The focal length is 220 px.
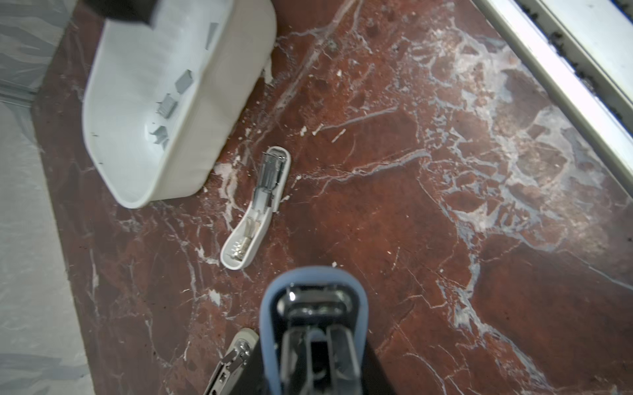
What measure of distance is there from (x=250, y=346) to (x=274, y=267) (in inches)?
3.23

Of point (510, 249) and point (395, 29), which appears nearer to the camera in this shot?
point (510, 249)

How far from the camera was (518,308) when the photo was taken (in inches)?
5.64

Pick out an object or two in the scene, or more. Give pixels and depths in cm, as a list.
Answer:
- white tub (219, 102): 20.0 cm
- white stapler shell (251, 211): 21.3 cm

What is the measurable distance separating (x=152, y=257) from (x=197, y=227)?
0.105 meters

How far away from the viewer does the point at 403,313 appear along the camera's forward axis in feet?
0.567

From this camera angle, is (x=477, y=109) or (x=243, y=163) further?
(x=243, y=163)

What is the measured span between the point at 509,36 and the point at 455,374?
8.60 inches

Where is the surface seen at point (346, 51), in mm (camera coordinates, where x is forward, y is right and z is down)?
(189, 27, -116)

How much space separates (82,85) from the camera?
15.72 inches

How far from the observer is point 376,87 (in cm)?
17.9

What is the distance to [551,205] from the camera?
0.446 ft

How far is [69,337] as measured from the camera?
1.393 feet

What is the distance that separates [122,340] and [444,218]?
1.596 ft

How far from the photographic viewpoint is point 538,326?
139 mm

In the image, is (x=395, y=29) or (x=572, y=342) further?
(x=395, y=29)

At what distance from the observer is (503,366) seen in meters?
0.147

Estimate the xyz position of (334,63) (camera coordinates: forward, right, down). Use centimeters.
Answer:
(19.4, 1.7, -10.8)
